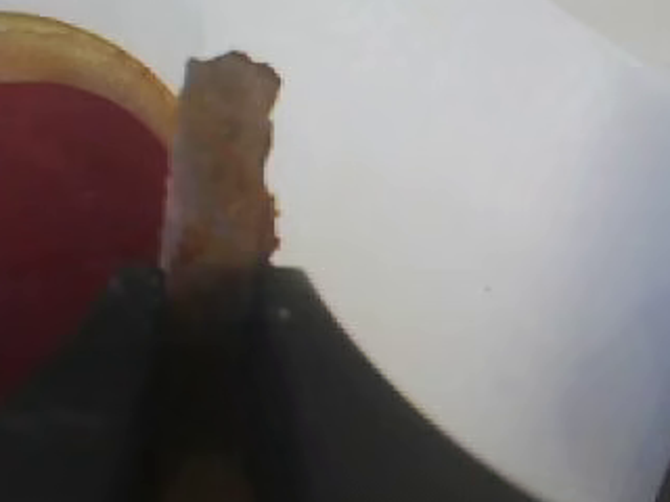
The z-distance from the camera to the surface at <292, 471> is 8.3 centimeters.
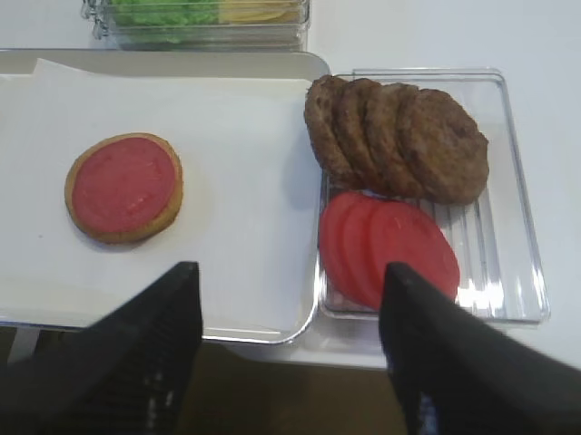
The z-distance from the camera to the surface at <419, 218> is 31.7 centimeters.
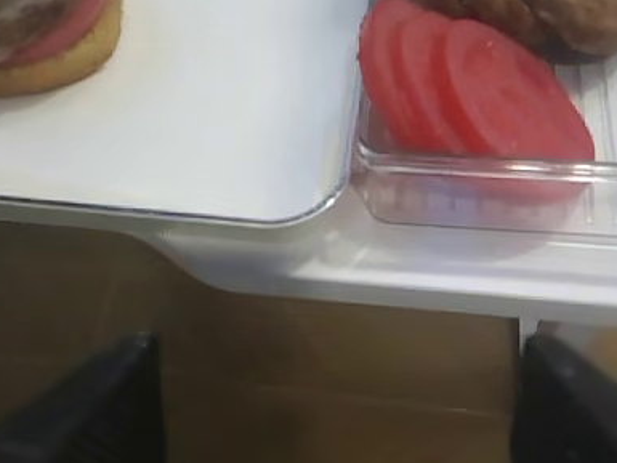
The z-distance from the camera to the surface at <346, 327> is 115.4 centimeters.
